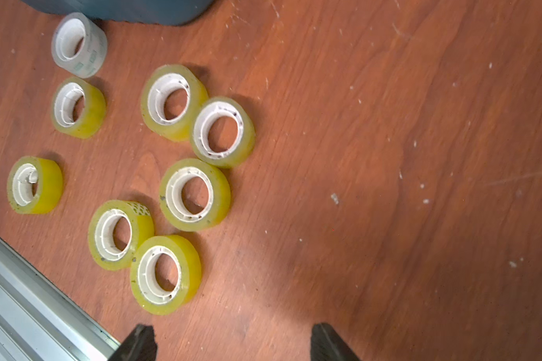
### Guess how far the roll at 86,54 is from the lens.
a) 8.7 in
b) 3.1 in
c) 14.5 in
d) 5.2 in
a

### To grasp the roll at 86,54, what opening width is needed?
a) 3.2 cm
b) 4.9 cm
b

